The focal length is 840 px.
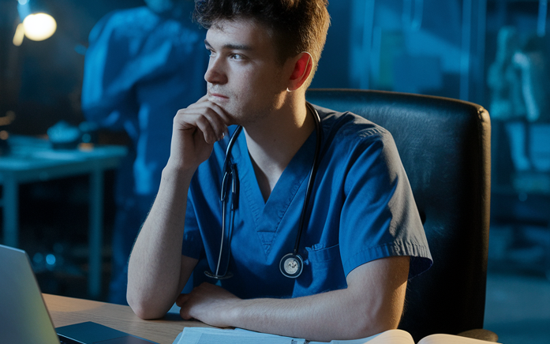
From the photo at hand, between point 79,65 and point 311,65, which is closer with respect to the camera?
point 311,65

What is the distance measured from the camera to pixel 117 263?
397 centimetres

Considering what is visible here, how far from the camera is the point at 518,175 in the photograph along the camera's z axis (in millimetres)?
4452

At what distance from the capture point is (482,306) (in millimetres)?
1636

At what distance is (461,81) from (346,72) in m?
0.60

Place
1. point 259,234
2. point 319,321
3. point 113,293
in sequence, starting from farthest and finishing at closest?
point 113,293 > point 259,234 > point 319,321

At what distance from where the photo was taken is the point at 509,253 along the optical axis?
14.5ft

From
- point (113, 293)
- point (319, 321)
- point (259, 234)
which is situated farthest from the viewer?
point (113, 293)

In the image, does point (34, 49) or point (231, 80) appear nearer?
point (231, 80)

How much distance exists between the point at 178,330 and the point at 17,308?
1.22 feet

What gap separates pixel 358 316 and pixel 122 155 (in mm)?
2703

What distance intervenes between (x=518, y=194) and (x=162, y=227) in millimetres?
3368

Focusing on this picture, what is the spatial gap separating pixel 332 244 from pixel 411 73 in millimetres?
3035

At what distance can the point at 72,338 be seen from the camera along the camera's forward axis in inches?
50.0

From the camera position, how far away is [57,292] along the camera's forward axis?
3747 millimetres

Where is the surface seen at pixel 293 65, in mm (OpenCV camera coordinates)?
(35, -199, 1591)

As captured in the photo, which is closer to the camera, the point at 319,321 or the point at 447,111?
the point at 319,321

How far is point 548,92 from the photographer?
4.38 metres

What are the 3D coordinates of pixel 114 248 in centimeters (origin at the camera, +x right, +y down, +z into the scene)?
(-79, 38, 412)

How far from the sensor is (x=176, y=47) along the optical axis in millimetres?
3689

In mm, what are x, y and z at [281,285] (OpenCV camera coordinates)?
(12, 216, 1609)

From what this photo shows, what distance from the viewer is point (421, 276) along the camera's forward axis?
1637 mm

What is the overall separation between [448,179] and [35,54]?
3.33 m
